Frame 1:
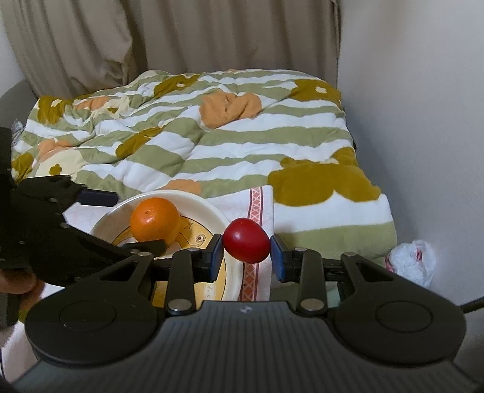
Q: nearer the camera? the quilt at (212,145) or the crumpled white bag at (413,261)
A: crumpled white bag
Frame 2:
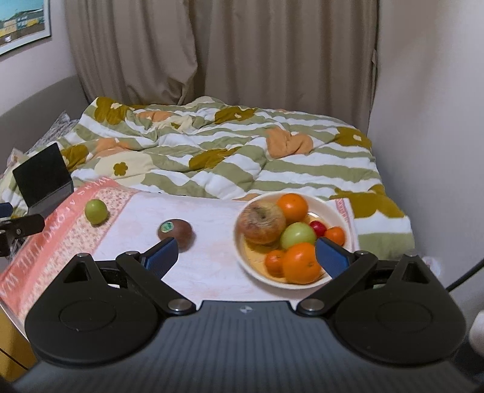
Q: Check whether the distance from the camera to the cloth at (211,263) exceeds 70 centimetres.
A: No.
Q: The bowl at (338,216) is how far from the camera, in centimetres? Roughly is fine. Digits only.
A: 37
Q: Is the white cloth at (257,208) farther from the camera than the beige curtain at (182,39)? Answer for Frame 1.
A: No.
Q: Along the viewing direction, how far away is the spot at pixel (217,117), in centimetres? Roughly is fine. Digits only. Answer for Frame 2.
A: 120
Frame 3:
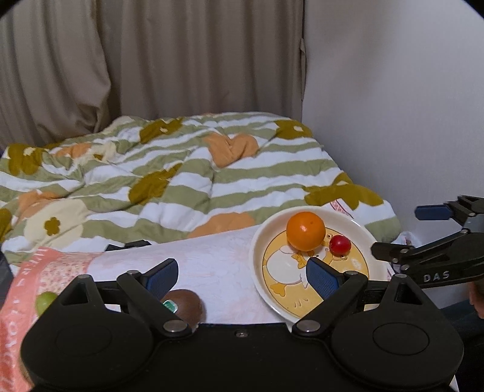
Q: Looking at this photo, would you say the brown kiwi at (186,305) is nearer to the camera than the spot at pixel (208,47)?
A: Yes.
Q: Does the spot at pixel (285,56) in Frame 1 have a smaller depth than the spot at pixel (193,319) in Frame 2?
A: No.
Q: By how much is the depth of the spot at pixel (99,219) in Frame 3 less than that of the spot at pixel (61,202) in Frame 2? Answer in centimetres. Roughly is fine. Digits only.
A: 12
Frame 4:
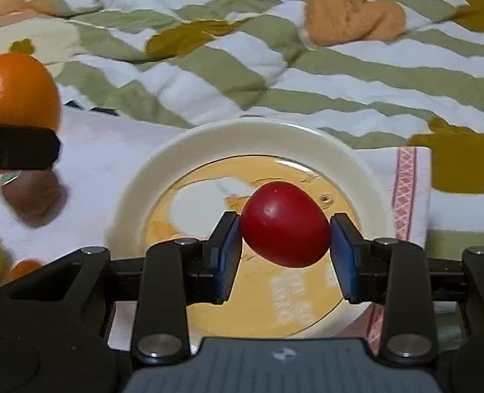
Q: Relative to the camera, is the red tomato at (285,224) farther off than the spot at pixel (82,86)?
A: No.
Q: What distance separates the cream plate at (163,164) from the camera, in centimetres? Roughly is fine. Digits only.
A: 34
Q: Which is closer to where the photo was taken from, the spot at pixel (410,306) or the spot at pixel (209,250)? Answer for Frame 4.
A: spot at pixel (410,306)
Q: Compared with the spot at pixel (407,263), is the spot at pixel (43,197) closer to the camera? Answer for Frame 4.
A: No.
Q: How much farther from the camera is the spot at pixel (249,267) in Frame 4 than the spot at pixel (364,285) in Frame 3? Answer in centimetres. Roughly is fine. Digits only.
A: 21
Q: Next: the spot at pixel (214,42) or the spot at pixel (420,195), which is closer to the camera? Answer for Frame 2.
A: spot at pixel (420,195)
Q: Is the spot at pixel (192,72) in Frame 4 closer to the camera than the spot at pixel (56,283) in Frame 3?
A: No.
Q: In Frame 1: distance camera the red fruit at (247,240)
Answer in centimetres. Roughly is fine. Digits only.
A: 13
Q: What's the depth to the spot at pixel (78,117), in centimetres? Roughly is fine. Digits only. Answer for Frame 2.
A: 134
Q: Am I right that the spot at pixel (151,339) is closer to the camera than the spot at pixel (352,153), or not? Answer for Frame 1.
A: Yes.
